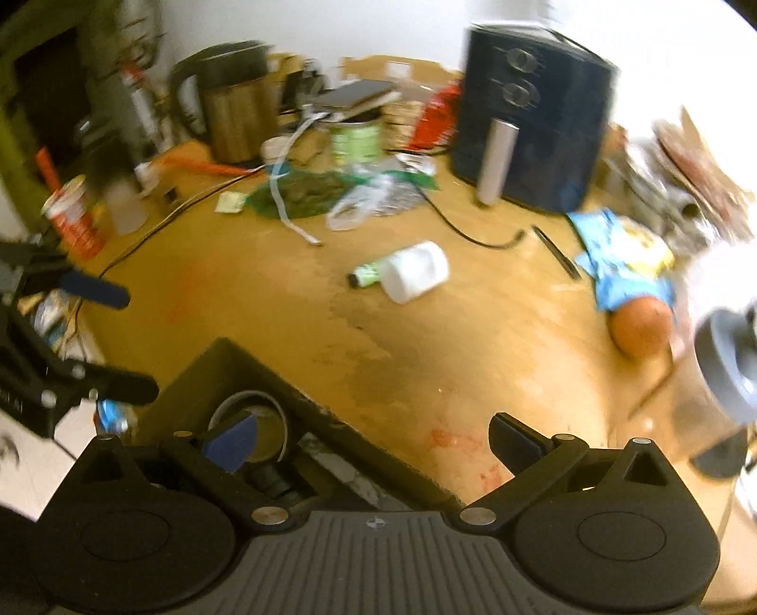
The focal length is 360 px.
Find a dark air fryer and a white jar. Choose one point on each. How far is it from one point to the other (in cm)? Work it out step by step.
Dark air fryer: pixel (537, 94), depth: about 37.6 cm
White jar: pixel (408, 272), depth: about 35.7 cm
Offset across the image: about 33.0 cm
Depth offset = 37.6 - 35.7 = 1.9 cm
Straight-line distance = sqrt(offset across the image^2 + depth offset^2) = sqrt(33.0^2 + 1.9^2) = 33.1 cm
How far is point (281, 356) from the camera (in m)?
0.36
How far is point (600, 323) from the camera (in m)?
0.38
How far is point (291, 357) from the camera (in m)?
0.36
